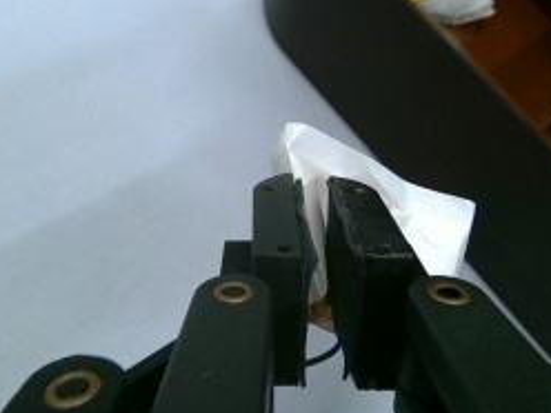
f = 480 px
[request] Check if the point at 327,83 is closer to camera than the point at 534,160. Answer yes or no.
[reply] no
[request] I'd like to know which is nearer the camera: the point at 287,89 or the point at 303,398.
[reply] the point at 303,398
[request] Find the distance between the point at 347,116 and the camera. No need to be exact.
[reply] 7 inches
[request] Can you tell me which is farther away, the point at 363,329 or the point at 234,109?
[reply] the point at 234,109
